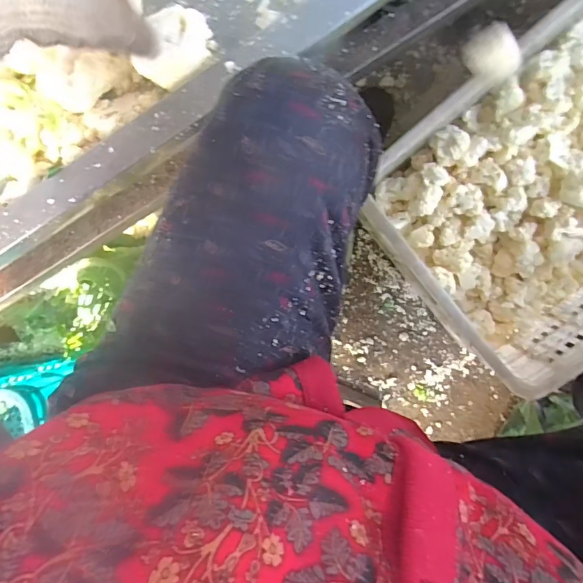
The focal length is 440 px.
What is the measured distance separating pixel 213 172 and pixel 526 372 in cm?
49.1

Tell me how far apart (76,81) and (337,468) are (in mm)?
375

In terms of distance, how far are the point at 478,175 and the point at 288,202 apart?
383mm

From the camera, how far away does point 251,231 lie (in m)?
0.322

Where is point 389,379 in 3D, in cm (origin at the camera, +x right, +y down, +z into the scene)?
(18.3, 16.5, 82.1)

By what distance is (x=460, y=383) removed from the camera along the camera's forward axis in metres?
0.807

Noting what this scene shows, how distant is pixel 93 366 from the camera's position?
357mm

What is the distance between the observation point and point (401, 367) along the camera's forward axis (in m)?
0.817

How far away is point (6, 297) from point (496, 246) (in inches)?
28.74

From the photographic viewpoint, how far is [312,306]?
373 millimetres

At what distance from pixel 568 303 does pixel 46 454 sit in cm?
71.1

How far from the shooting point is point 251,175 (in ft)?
1.011

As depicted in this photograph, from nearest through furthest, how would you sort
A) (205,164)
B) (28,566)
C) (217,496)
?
(28,566) < (217,496) < (205,164)

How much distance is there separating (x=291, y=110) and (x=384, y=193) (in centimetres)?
37.8

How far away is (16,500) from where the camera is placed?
0.135 meters

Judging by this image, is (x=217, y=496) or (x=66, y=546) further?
(x=217, y=496)

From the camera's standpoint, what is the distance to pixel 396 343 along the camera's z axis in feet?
2.670

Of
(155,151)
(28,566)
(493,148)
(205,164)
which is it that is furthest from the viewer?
(493,148)

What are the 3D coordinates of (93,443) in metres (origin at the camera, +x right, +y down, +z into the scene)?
(-0.076, 0.058, 0.168)

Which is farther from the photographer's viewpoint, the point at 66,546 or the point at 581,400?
the point at 581,400

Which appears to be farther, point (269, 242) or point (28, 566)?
point (269, 242)

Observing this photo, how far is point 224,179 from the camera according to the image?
1.025ft

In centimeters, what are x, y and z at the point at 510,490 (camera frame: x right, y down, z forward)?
(19.9, 18.0, 39.8)
